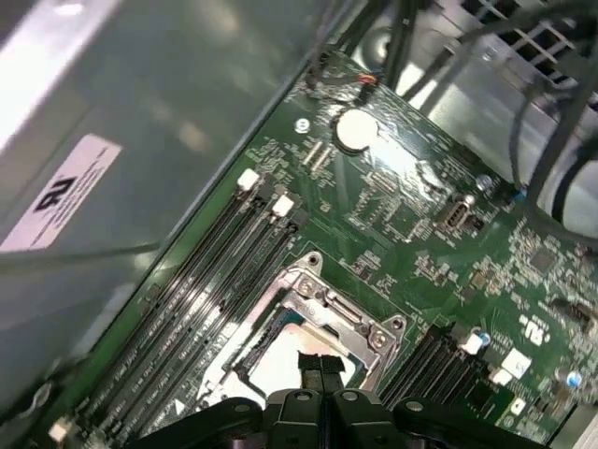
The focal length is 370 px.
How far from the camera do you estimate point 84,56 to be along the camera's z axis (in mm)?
60

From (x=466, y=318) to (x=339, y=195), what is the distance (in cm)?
9.6

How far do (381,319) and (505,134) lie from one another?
129 mm

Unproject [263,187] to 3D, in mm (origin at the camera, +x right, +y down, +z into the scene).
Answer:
(-16, -20, 175)

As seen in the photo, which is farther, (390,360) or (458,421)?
(390,360)

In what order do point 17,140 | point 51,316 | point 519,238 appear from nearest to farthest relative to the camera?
point 17,140 < point 51,316 < point 519,238

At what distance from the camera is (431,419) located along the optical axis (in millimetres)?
101

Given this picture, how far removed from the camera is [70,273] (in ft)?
0.363

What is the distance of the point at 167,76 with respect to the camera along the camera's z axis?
8.6cm

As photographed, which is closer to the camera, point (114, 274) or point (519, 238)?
point (114, 274)

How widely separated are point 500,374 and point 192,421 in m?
0.152

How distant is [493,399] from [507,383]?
3.3 centimetres

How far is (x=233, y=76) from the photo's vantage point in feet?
0.397

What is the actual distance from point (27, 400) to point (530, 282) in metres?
0.255

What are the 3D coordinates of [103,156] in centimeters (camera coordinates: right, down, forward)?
(-4.4, -1.7, 8.4)

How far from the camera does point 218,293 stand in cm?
19.1

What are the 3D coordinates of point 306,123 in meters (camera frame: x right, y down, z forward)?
(0.004, -0.055, 0.192)

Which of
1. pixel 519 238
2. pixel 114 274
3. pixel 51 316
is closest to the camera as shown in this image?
pixel 51 316

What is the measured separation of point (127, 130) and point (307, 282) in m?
0.122

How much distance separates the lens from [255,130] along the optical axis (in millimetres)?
191

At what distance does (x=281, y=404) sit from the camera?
0.368ft

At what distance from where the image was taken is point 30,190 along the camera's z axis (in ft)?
0.230
